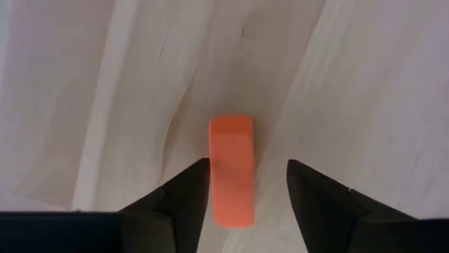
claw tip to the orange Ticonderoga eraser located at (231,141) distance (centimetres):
1.5
